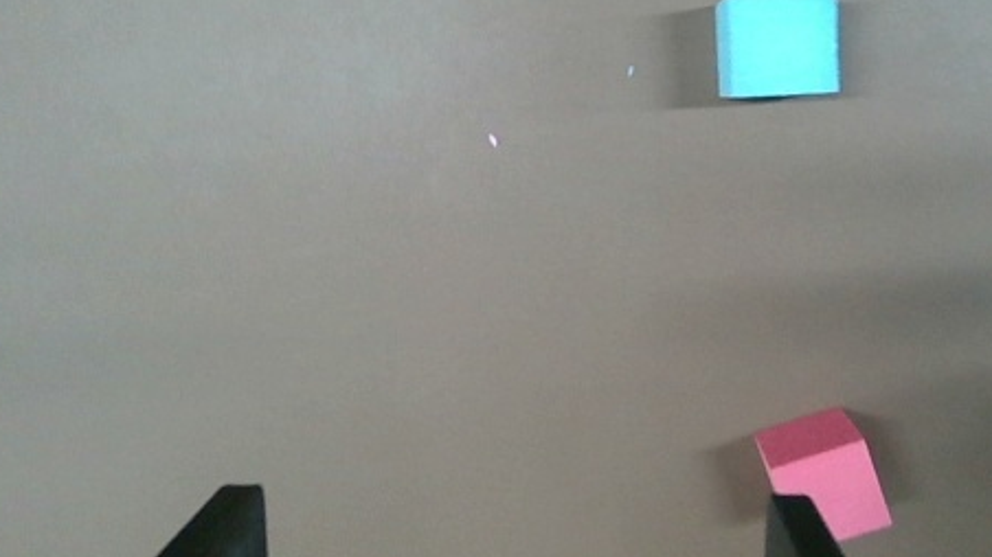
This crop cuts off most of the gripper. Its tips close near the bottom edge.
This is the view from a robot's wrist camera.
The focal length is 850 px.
Input: How far to go forward till I'm level with the light pink block located at column 815, row 457 in inches? Answer in a sentence.
Output: I'd say 13.8 inches.
Input: The light pink block located at column 815, row 457 — left of the gripper or not? (Y/N)
Output: N
